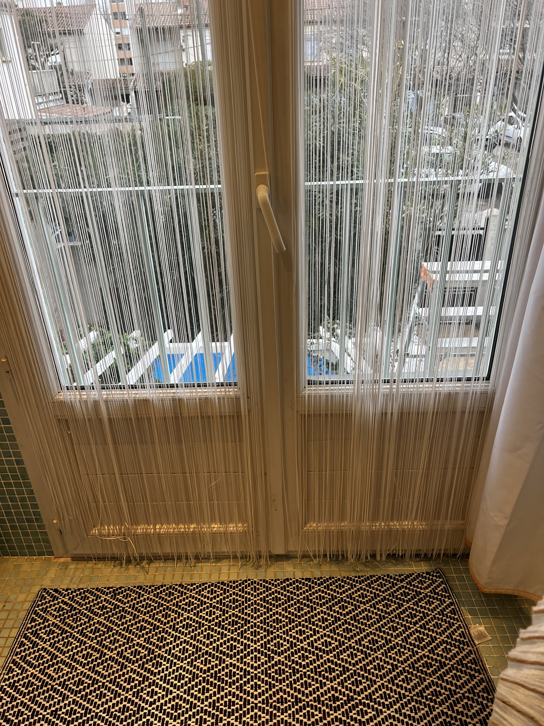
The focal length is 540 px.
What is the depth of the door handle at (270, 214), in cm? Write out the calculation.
Edges: (260, 184), (279, 252)
Real size ~ 14.4 cm
Size in pixels = sqrt((279 - 260)**2 + (252 - 184)**2) = 71 px
Distance = focal length * real size / size in pixels = 540 * 14.4 / 71 = 109.5 cm
